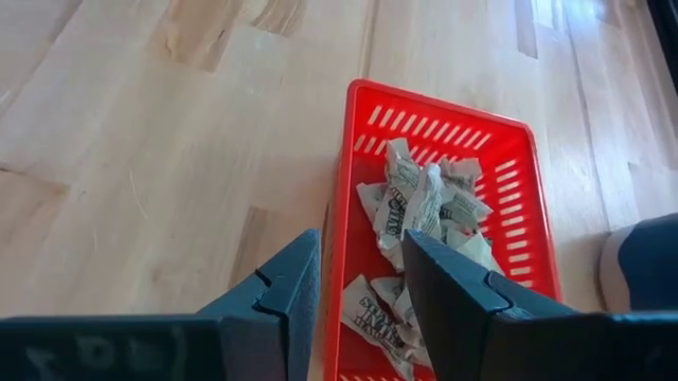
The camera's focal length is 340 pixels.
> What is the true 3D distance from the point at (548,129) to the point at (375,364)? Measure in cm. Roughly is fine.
Roughly 24 cm
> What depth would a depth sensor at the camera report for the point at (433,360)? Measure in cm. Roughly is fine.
Roughly 8 cm
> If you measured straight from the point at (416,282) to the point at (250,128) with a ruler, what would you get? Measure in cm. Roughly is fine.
Roughly 15 cm
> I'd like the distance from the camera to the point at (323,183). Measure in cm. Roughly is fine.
Roughly 21 cm
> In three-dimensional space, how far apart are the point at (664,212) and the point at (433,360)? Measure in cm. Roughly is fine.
Roughly 33 cm
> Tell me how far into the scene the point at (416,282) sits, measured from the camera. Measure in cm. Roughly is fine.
Roughly 9 cm
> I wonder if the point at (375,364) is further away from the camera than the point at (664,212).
No
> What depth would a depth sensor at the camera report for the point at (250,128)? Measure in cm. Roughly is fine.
Roughly 21 cm
